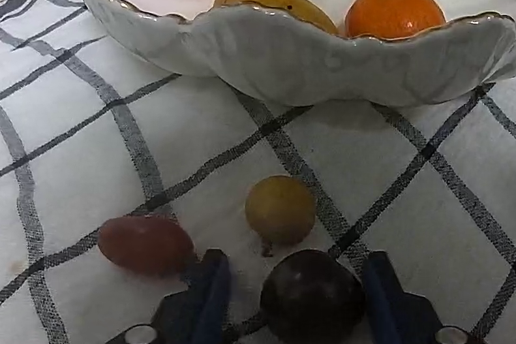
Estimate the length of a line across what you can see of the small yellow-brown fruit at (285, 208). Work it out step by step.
Real span ≈ 2.3 cm
Edges: (249, 227), (312, 195)
Apparent span = √((312 - 249)² + (227 - 195)²) = 71 px
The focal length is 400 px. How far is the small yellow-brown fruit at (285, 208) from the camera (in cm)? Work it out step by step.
Distance = focal length · real span / apparent span = 400 · 2.3 / 71 = 13.0 cm
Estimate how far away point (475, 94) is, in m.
0.18
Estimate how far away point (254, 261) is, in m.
0.13
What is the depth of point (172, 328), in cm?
8.0
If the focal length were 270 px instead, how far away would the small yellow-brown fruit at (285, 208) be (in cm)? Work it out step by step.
Distance = focal length · real span / apparent span = 270 · 2.3 / 71 = 8.7 cm
